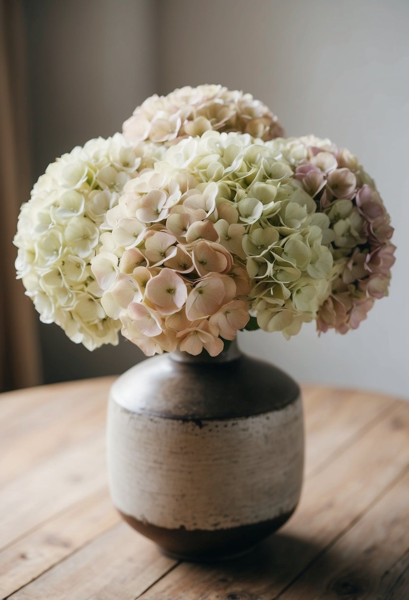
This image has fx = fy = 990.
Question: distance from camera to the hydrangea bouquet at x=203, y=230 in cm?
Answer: 71.5 cm

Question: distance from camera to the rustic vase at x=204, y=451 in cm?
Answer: 81.1 cm

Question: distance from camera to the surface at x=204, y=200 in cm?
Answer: 72.8 cm

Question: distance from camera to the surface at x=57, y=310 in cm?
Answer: 80.1 cm

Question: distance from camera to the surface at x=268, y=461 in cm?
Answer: 83.1 cm

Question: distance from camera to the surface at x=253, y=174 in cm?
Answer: 75.6 cm

